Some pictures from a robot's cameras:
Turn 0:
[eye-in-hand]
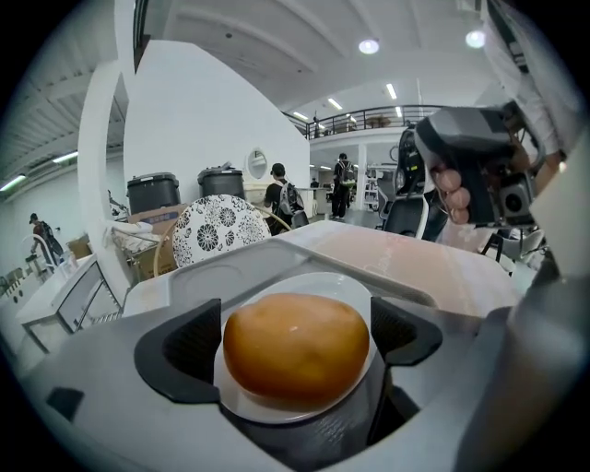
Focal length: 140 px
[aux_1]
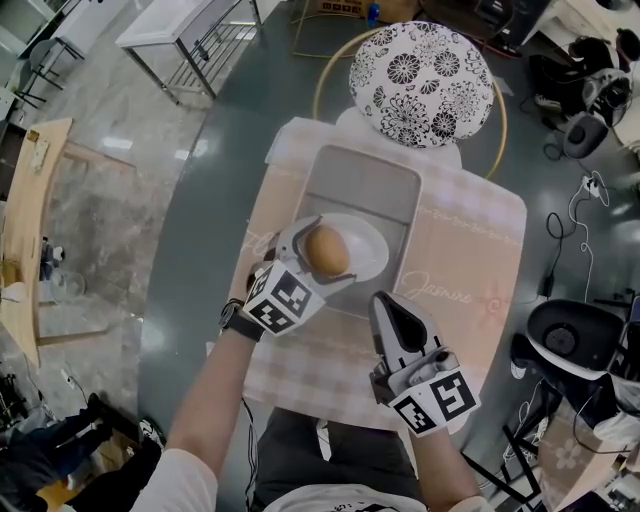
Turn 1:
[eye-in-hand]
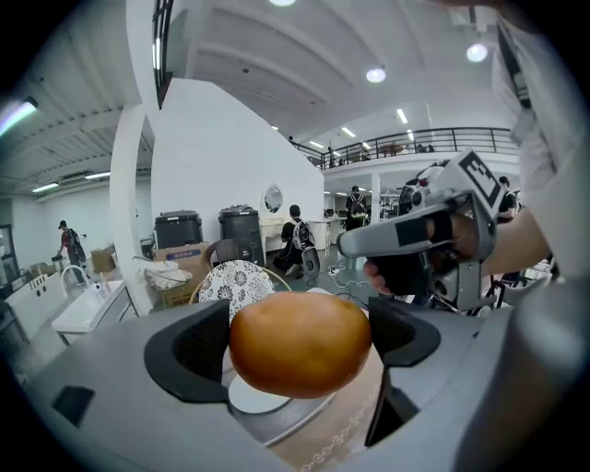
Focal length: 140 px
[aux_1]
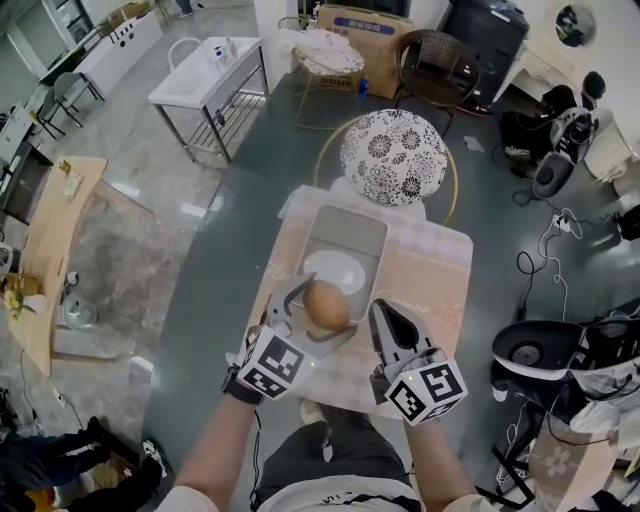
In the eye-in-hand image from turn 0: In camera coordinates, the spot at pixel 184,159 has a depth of 1.539m.
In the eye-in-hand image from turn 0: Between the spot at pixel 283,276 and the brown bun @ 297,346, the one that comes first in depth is the brown bun @ 297,346.
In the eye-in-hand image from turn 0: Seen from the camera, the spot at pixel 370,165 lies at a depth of 4.371m.
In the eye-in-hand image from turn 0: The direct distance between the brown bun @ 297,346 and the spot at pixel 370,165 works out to 5.639m.
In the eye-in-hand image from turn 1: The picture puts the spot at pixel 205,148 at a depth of 1.844m.
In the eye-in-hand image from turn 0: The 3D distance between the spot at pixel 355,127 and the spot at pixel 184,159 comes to 5.532m.
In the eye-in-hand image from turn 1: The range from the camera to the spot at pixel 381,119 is 4.384m.
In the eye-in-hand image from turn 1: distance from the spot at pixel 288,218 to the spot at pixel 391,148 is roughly 4.444m
